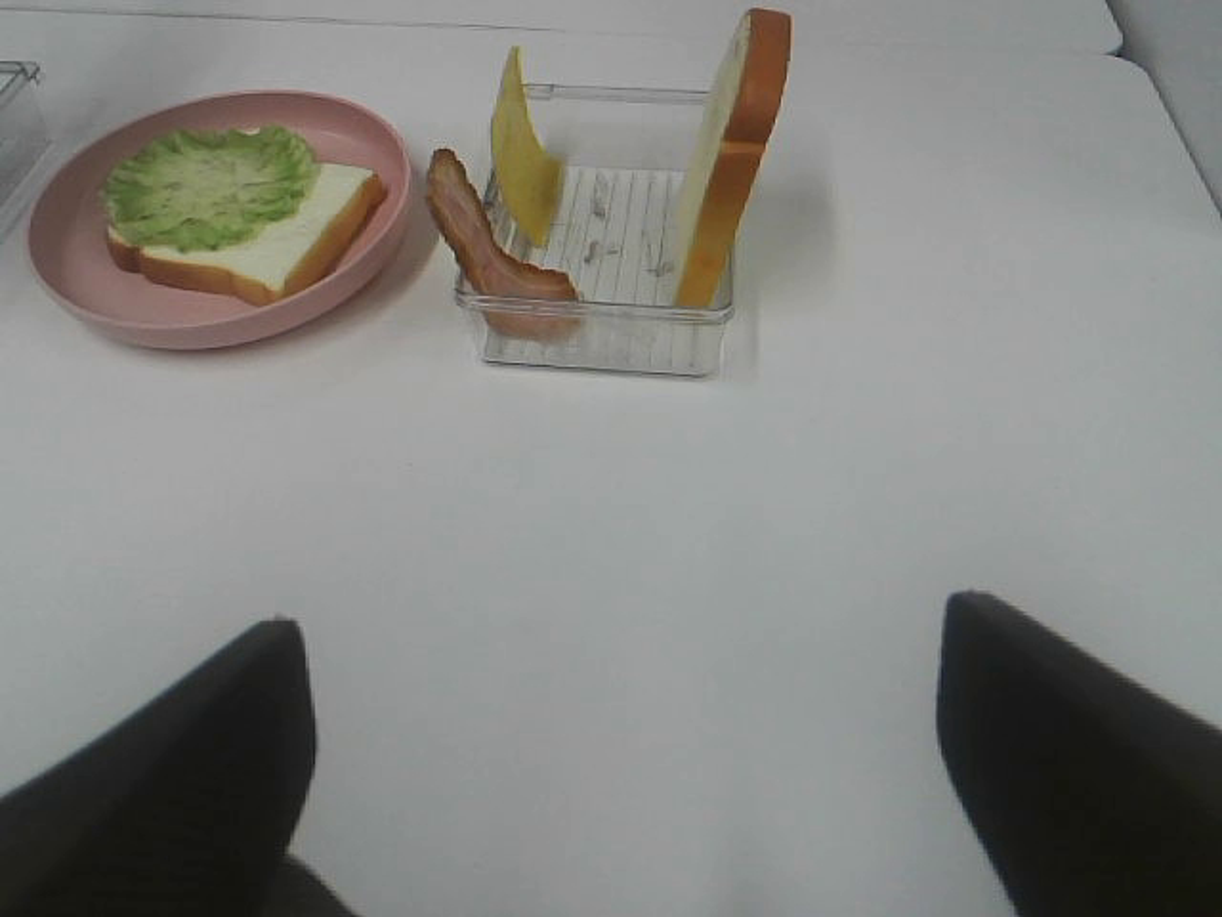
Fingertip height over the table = 24.2 centimetres.
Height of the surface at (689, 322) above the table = 4.1 centimetres.
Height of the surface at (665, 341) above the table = 2.4 centimetres.
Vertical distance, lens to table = 35.4 centimetres.
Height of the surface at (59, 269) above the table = 1.6 centimetres.
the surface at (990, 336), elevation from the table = 0.0 centimetres.
